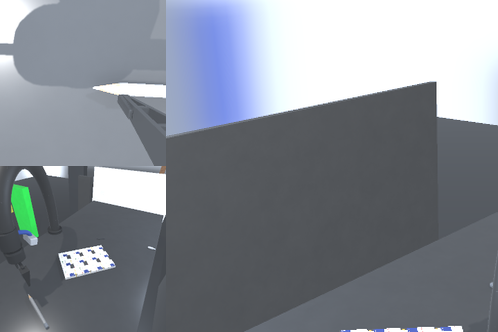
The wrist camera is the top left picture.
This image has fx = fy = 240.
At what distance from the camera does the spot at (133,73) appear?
204 millimetres
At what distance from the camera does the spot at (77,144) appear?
219 millimetres
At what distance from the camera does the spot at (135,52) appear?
198 millimetres
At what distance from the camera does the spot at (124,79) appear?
205 millimetres
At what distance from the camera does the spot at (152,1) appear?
186 millimetres
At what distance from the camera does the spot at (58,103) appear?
202 millimetres
